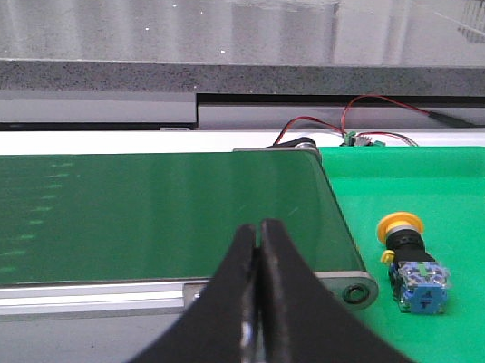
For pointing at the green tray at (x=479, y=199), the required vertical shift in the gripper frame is down.
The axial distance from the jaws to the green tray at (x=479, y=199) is 306 mm.
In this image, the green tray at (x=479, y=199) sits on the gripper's right.
